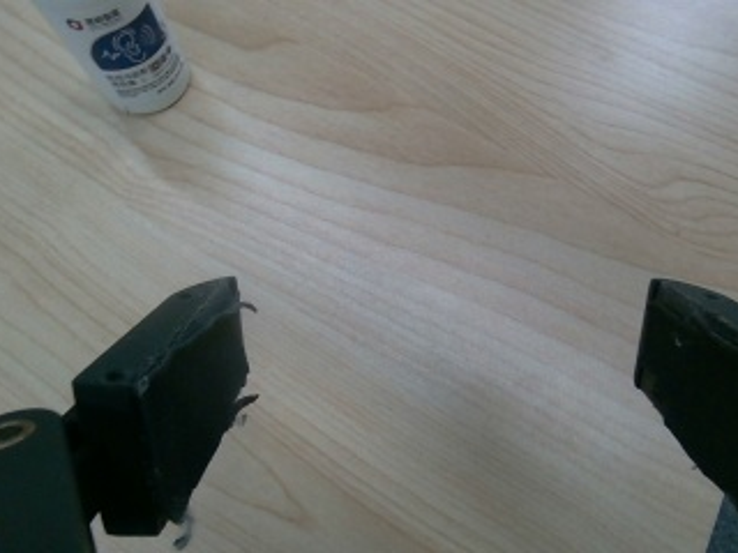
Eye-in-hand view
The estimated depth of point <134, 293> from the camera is 6.1 inches.
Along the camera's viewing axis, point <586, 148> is 6.8 inches out.
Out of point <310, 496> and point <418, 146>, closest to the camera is point <310, 496>.
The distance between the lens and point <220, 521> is 5.3 inches.
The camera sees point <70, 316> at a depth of 6.1 inches.
